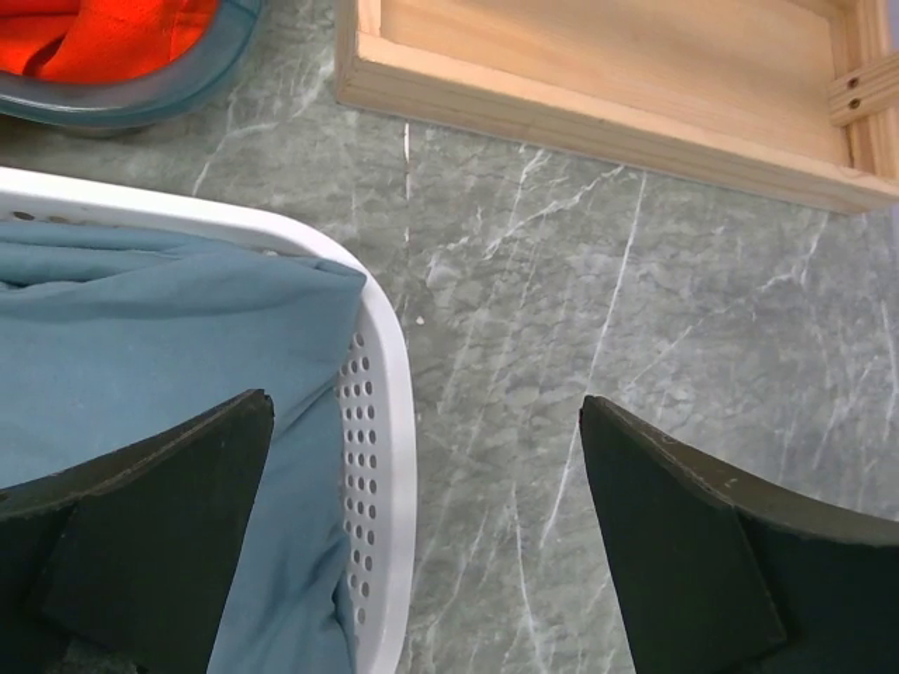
The fabric near (135, 329) lands on which side, left or right, if the image is flipped top-to-bottom?
left
Which of the image's two halves, left or right, should you print if you want the part of the fabric near (135, 329) in the print?
left
